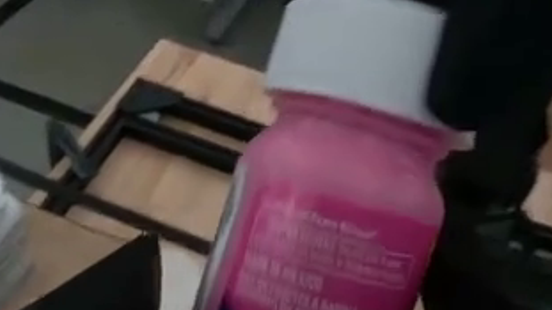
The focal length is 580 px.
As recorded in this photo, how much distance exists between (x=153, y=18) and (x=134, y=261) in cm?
235.6

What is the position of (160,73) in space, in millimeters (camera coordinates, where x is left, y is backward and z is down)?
(144, -711, -101)

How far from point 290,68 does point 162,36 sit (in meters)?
2.243

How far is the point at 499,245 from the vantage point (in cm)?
60.4

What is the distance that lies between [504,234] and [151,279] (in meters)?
0.591

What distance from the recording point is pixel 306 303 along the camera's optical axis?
9.0cm

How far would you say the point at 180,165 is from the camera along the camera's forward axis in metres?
0.619

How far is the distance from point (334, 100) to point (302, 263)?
0.026 metres

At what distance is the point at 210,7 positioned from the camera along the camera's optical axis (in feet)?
8.056

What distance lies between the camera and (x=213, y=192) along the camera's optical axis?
603 mm

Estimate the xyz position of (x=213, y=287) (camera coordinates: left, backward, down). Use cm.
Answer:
(1.1, -9.7, 2.3)

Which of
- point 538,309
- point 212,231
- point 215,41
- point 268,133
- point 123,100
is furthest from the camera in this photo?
point 215,41

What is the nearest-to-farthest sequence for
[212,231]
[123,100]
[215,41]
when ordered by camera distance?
[212,231], [123,100], [215,41]

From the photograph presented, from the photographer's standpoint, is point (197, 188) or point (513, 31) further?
point (197, 188)

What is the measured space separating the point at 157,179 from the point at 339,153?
525 mm

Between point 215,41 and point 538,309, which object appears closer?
point 538,309

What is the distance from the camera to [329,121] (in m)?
0.094

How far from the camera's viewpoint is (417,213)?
0.300 feet

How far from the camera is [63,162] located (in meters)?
0.572

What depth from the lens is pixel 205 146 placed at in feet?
2.061

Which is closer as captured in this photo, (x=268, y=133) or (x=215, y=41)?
(x=268, y=133)

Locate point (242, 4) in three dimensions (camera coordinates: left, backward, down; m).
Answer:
(0.148, -2.457, -0.641)

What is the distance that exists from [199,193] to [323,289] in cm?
51.5
